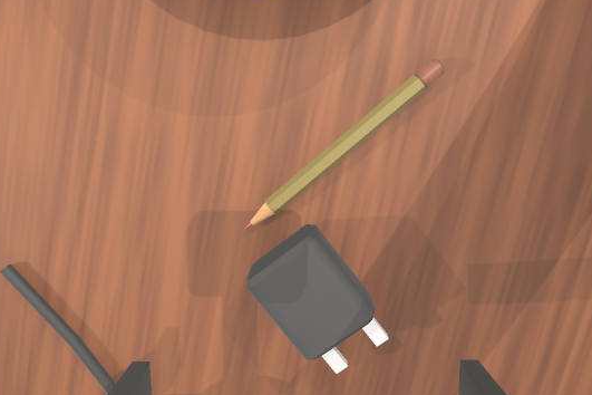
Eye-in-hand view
- distance left right from fingers to the charger? Answer in a sentence.
- The off-center distance of the charger from the gripper centerline is 0.4 cm to the right.
- Sideways move to line up with the pencil, please. Answer in a sentence.
- The lateral move that lines the hand up with the pencil is 2.0 cm to the right.
- gripper-frame offset to the spot at (366, 153)? Answer in a sentence.
- Relative to the gripper's fingertips, the spot at (366, 153) is positioned 2.8 cm to the right, 6.9 cm up and 6.2 cm forward.
- How far are the pincers' tips from the spot at (500, 79)? Answer in a sentence.
- Measured from the fingertips, the spot at (500, 79) is 14.3 cm away.
- How much further along its pointing direction must the tool tip go to reach the level of the charger? Answer in a sentence.
- Looking down the gripper's axis, the fingertips are behind the charger by 4.0 cm.
- How far above or below the gripper's pointing line is the charger in the wrist camera image? Answer in a sentence.
- According to the wrist camera, the charger sits relative to the claw's center line at 1.3 cm up.
- How far forward of the tool tip is the pencil, along the tool axis? Answer in a sentence.
- The approach depth from the fingertips to the pencil is about 5.5 cm.
